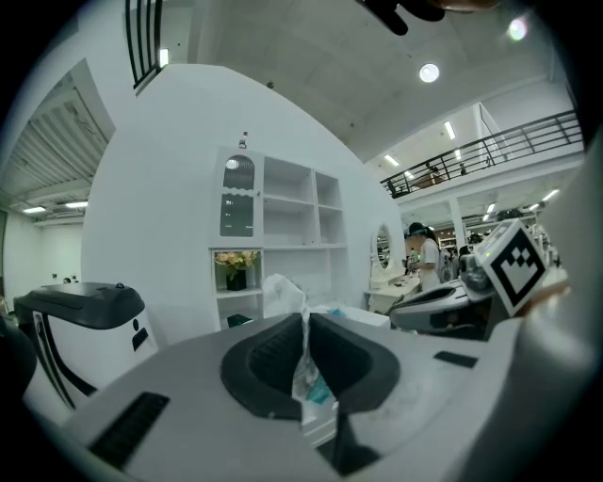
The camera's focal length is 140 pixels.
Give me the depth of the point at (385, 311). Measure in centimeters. Approx. 131.9 cm.
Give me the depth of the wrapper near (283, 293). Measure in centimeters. Approx. 11.3 cm.
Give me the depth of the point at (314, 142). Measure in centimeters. Approx. 141.9 cm.
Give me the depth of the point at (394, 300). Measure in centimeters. Approx. 124.0 cm.
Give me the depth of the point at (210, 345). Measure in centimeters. Approx. 5.2 cm.
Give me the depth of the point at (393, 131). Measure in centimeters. Approx. 345.7 cm.
